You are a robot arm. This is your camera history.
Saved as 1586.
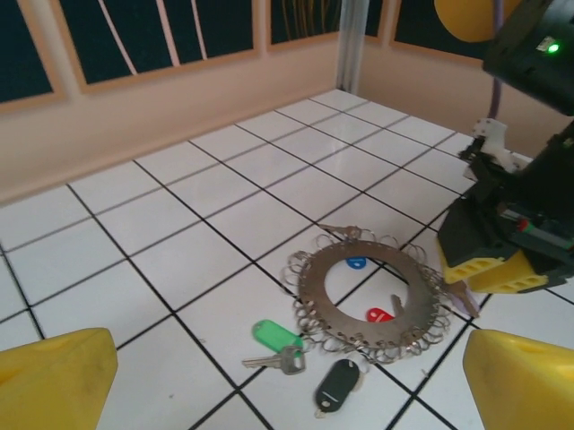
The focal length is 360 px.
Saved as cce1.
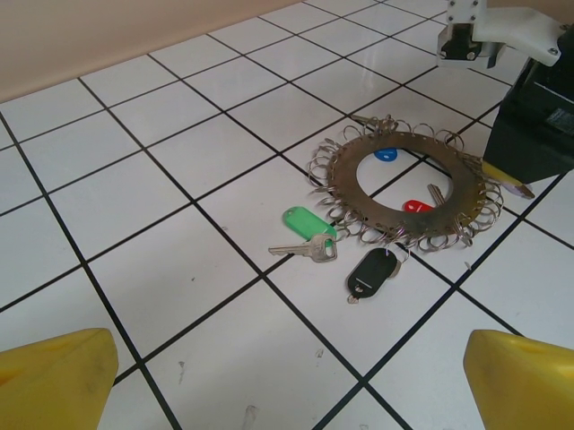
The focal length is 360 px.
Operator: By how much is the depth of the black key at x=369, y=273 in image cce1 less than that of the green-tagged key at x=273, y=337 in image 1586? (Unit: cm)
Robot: 5.6 centimeters
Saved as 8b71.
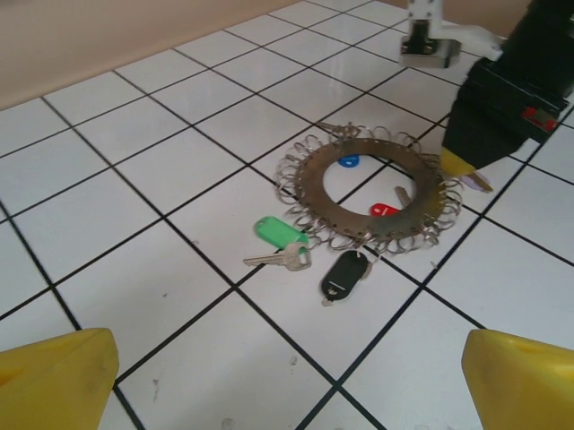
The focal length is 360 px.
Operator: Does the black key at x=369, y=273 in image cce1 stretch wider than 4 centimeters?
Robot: nope
